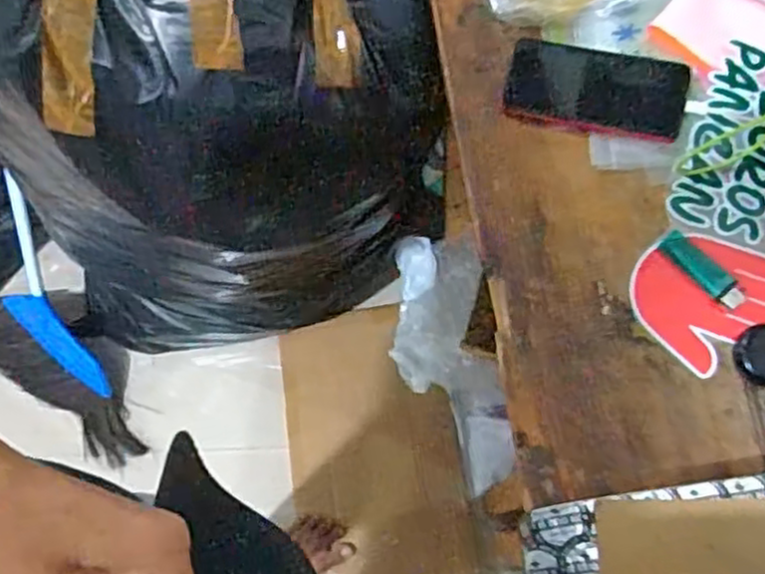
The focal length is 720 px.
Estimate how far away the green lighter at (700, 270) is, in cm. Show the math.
Opposite edges: (664, 236), (740, 304)
Real size parallel to the image plane ≈ 8.2 cm
Size in the image = √((740 - 664)² + (304 - 236)²) = 102 px
Distance = focal length · real size / size in the image = 720 · 8.2 / 102 = 57.9 cm
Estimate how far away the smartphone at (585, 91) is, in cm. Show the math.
Opposite edges: (506, 78), (686, 106)
Real size parallel to the image plane ≈ 15.9 cm
Size in the image = √((686 - 506)² + (106 - 78)²) = 182 px
Distance = focal length · real size / size in the image = 720 · 15.9 / 182 = 62.9 cm
